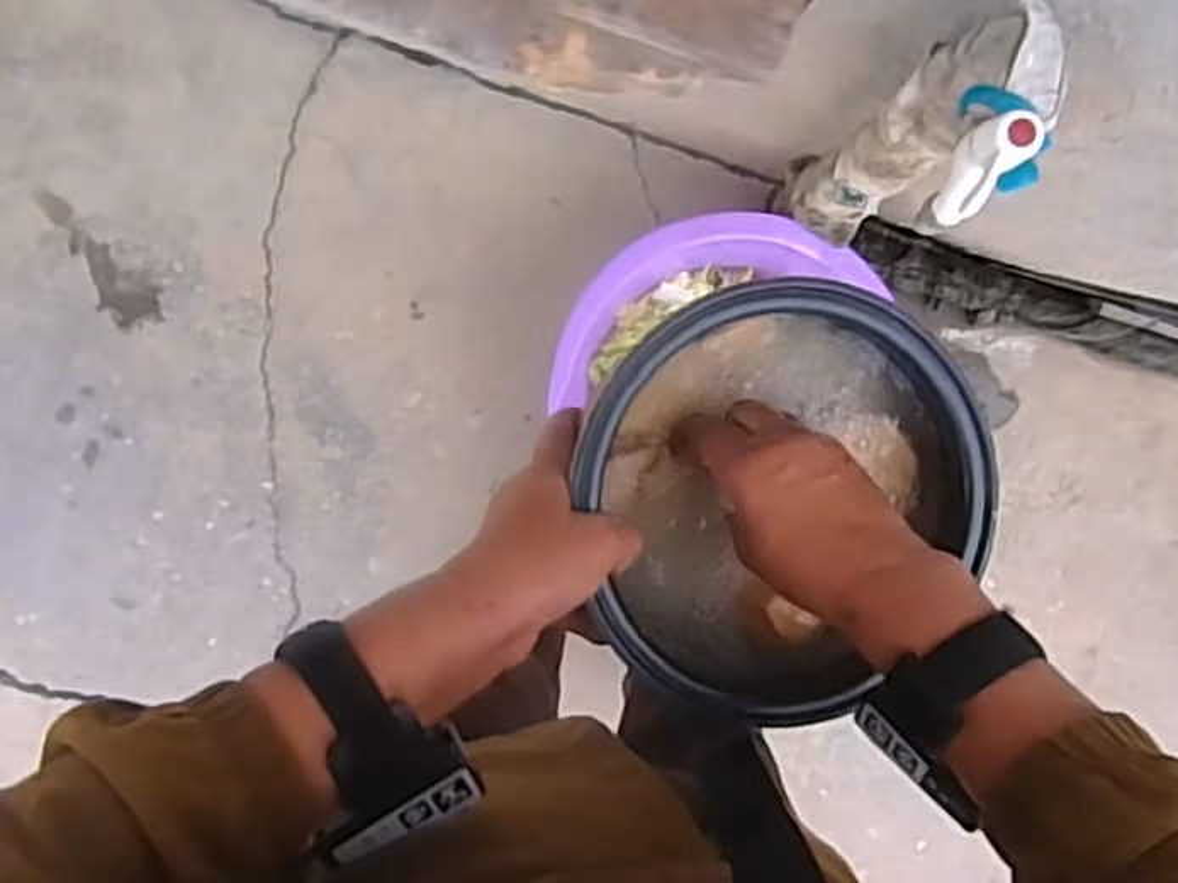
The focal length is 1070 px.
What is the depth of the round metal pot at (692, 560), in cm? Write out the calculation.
Opposite edges: (783, 276), (783, 727)
Actual span ≈ 21.6 cm
Span in the image = 727 − 276 = 451 px
Distance from the camera = focal length × actual span ÷ span in the image = 1070 × 21.6 ÷ 451 = 51.2 cm
